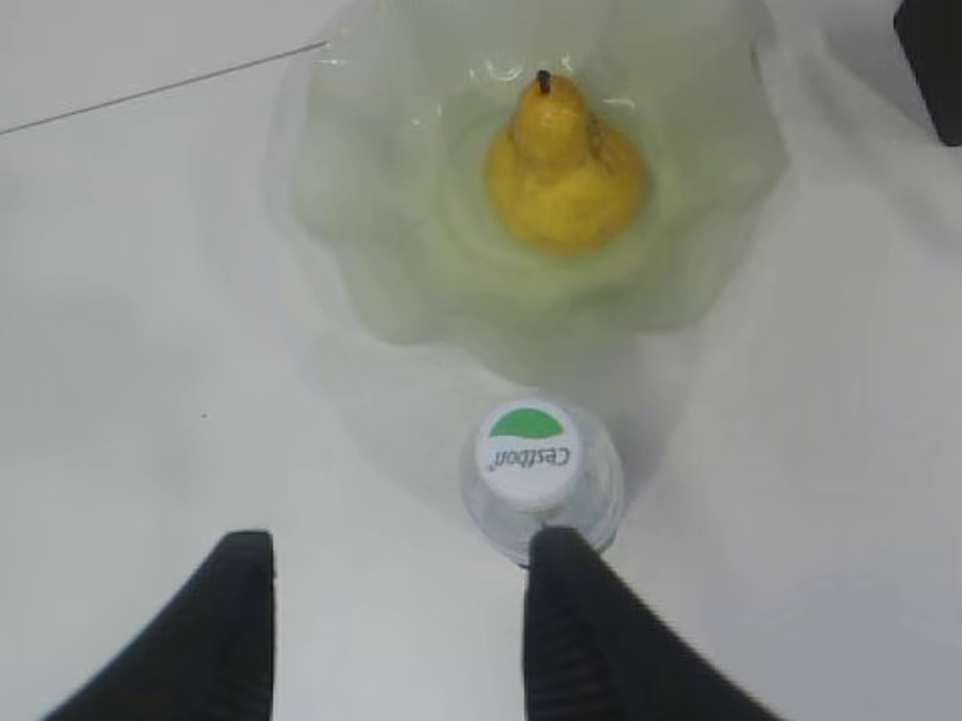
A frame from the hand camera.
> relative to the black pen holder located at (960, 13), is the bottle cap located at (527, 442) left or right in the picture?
left
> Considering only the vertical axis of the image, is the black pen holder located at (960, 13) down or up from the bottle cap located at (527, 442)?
up
